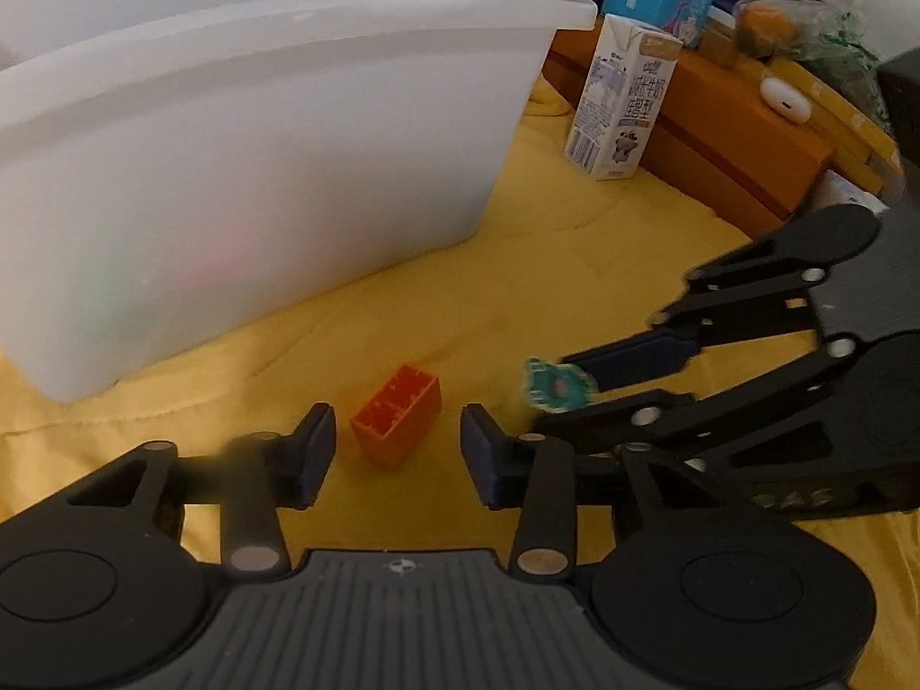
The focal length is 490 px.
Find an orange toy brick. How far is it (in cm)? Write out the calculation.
Location: (397, 416)
Edge pixels: (363, 455), (436, 377)
Apparent span = √((436 − 363)² + (455 − 377)²) = 107 px
Real span ≈ 3.7 cm
Depth = focal length × real span ÷ apparent span = 490 × 3.7 ÷ 107 = 16.9 cm
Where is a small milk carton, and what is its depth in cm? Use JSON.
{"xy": [620, 102], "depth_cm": 28.1}
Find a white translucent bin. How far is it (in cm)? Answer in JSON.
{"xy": [241, 155], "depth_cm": 13.4}
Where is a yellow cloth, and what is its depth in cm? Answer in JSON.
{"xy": [593, 266], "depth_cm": 25.2}
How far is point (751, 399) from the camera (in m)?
0.10
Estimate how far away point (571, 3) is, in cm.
14.7
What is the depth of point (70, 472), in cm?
13.8
